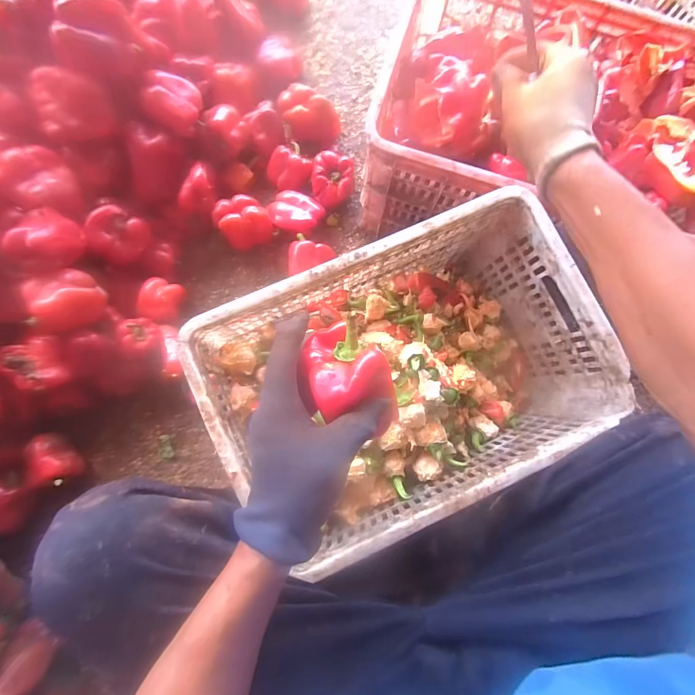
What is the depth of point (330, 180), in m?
0.696
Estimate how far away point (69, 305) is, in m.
0.565
